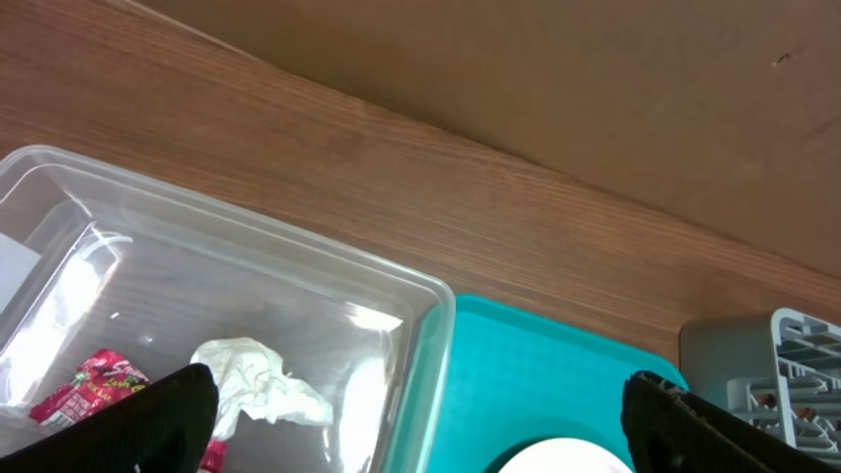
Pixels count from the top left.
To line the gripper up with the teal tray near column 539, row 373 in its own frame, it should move 0.118m right and 0.238m down.
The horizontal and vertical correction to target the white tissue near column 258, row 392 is 0.120m left and 0.168m down.
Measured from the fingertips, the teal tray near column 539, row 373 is 0.367m away.
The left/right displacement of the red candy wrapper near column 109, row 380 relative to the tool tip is 0.225m left.
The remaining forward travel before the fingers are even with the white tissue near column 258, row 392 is 0.160m.
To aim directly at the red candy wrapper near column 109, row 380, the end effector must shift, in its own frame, down.
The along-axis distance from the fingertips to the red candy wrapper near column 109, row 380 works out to 0.157m.
